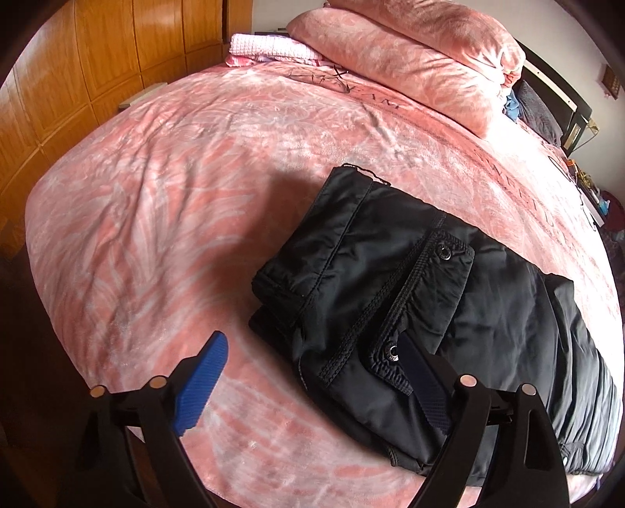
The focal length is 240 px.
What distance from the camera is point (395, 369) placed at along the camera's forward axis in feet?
0.41

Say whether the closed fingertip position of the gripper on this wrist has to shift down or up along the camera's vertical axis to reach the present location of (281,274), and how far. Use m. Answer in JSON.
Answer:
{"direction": "up", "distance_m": 0.030}

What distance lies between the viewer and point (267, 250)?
191mm

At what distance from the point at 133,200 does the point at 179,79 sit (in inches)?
21.61

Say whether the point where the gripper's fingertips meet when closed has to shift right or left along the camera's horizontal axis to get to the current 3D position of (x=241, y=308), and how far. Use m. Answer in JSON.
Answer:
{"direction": "left", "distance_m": 0.051}

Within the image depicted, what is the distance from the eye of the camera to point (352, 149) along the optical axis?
278 millimetres

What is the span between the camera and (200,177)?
222 mm

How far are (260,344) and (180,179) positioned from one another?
0.19 meters

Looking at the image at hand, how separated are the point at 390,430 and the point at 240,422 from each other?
9.3 cm

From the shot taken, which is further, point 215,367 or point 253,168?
point 253,168

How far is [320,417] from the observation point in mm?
134

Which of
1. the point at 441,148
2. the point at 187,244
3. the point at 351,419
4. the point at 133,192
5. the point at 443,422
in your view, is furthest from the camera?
the point at 441,148

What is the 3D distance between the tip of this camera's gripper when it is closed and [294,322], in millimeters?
10

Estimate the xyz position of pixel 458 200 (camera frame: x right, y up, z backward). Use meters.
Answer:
(0.189, 0.085, -0.262)

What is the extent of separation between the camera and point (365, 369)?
0.417ft

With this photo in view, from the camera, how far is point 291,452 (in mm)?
117

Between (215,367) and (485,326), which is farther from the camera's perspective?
(485,326)

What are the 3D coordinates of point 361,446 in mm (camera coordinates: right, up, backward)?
(32, -119, -124)

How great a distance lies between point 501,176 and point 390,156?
0.892 ft

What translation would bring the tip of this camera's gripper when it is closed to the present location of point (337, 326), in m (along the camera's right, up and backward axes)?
(0.015, -0.001, -0.011)

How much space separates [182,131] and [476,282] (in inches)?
15.42

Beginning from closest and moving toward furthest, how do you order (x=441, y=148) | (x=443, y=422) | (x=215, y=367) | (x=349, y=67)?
(x=443, y=422)
(x=215, y=367)
(x=441, y=148)
(x=349, y=67)

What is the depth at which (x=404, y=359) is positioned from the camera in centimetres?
9.7

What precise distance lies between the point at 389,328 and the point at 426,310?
0.03 m

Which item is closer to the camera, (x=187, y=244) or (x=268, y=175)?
(x=187, y=244)

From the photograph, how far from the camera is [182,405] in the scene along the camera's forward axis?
0.200 feet

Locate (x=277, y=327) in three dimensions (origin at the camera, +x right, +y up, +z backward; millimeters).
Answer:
(-20, -36, -137)
